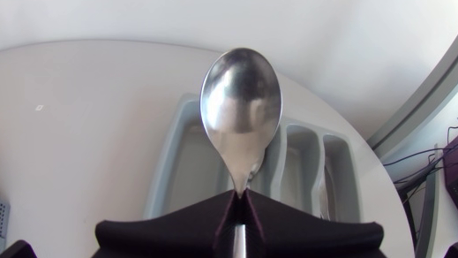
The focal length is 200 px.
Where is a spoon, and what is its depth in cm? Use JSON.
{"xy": [242, 94], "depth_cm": 9.2}
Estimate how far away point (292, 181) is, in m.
0.304
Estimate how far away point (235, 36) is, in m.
0.452
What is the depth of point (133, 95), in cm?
32.2
